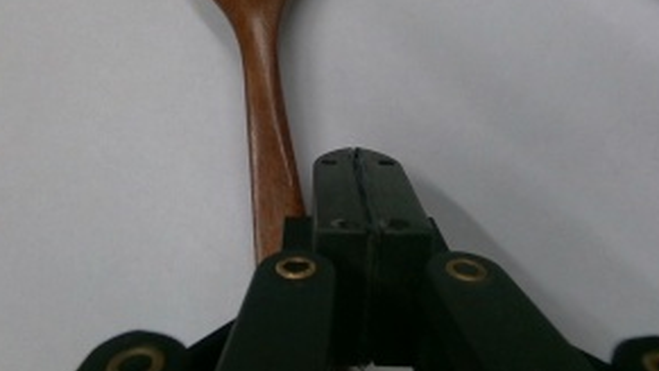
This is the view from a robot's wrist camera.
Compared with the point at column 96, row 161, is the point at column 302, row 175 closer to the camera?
yes
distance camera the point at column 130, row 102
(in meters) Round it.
0.13 metres
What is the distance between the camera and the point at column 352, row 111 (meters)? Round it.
0.12 metres
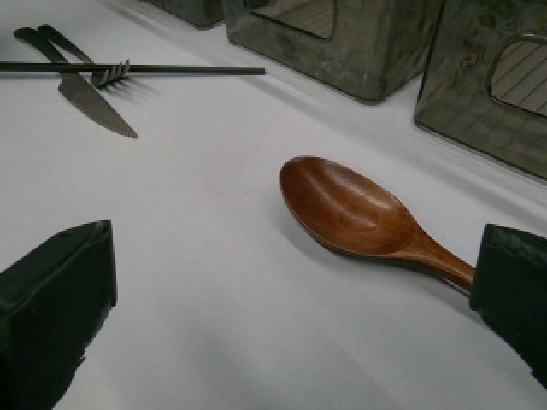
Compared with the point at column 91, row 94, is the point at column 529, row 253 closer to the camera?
yes
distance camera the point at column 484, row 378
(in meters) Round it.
0.12 metres
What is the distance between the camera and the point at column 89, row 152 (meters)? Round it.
0.22 metres
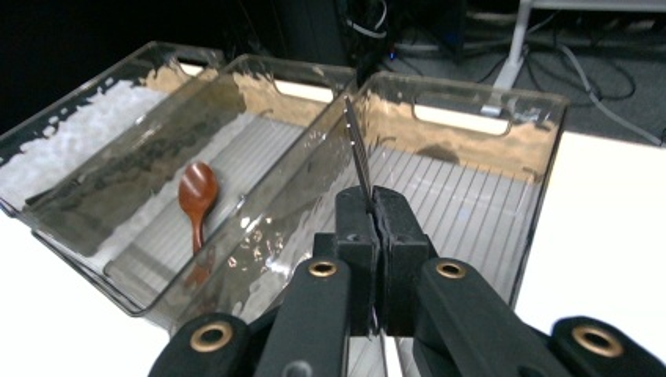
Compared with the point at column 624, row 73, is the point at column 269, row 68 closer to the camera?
yes
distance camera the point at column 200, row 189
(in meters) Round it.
0.34 metres
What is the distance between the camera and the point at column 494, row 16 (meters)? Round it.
1.75 metres
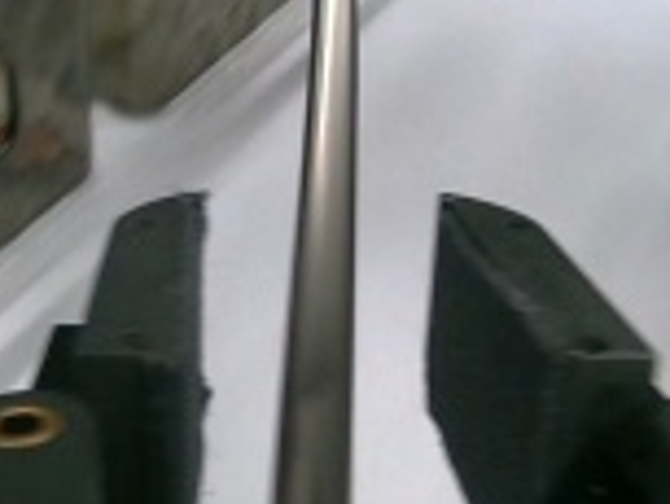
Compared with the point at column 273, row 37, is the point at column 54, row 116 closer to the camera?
yes
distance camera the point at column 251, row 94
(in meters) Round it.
0.31 metres
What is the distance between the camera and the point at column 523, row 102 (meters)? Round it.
0.32 metres
